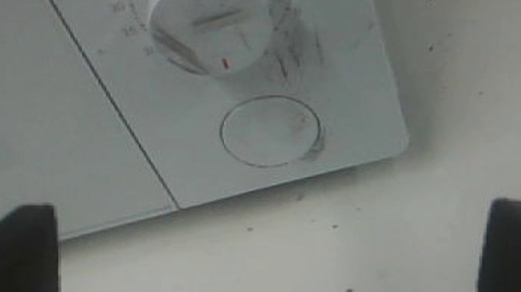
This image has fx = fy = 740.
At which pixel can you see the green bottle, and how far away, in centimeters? no green bottle visible
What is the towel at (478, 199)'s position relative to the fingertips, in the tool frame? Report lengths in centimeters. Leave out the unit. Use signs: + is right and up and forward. not found
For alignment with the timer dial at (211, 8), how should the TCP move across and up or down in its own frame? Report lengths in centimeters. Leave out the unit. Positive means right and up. (-1.4, 1.2)
